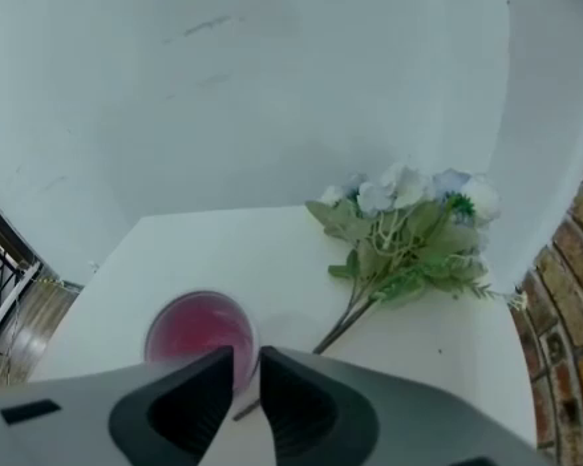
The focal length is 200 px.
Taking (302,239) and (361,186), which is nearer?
(361,186)

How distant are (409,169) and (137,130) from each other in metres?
0.50

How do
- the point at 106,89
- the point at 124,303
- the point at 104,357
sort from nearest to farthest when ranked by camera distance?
the point at 104,357, the point at 124,303, the point at 106,89

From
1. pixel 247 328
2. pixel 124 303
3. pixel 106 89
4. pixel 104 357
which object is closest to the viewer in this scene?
pixel 247 328

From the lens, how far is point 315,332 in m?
0.17

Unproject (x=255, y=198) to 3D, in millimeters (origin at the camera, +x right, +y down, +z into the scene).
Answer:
(-77, -77, 432)

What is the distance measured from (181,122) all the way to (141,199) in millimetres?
271

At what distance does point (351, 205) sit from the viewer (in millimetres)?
241

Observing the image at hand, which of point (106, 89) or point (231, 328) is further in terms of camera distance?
point (106, 89)

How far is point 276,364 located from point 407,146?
0.40 metres

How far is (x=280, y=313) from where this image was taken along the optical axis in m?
0.19

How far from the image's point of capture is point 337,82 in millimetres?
285

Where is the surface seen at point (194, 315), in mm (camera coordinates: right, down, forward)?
(-64, 56, 118)

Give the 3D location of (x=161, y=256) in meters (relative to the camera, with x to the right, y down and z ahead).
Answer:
(-0.202, 0.036, 0.268)

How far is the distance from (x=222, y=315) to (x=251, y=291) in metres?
0.09

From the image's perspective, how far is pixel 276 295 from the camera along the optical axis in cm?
20.7

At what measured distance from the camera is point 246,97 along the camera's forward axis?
30.6 centimetres

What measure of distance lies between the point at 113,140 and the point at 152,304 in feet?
1.43

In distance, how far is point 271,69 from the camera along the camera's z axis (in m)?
0.28

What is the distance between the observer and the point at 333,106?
310 millimetres

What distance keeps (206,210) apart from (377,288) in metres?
0.42

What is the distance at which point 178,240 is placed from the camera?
0.29 meters

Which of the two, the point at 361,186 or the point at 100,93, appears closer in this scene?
the point at 361,186
